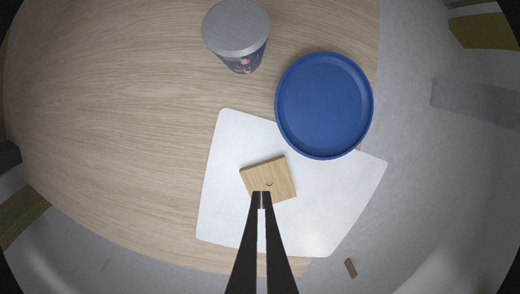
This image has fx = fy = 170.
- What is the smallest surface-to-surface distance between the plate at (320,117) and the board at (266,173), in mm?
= 18
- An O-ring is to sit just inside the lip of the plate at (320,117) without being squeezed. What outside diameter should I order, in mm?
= 161
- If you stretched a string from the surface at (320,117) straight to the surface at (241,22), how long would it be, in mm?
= 193
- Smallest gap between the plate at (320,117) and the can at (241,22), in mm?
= 35
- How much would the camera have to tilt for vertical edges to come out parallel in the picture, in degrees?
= 72
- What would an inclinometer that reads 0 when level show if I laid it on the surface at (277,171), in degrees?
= 0
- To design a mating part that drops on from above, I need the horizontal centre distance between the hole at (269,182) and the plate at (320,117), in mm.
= 153
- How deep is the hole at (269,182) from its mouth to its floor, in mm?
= 3
